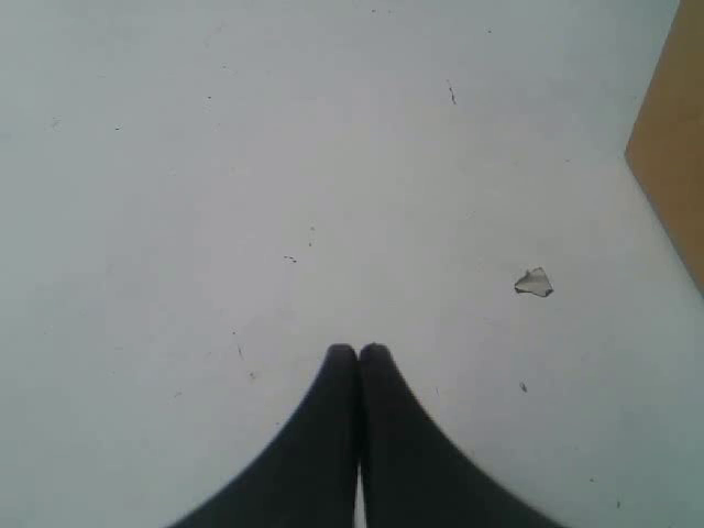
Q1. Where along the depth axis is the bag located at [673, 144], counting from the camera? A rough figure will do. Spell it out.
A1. Twelve inches

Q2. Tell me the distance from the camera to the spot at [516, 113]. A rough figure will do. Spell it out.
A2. Eighteen inches

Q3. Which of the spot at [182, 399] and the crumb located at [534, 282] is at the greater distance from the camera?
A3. The crumb located at [534, 282]

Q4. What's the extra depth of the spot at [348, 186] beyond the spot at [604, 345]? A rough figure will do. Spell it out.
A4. Four inches

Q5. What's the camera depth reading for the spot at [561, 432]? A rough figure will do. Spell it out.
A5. Ten inches

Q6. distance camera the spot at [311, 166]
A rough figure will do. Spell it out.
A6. Sixteen inches

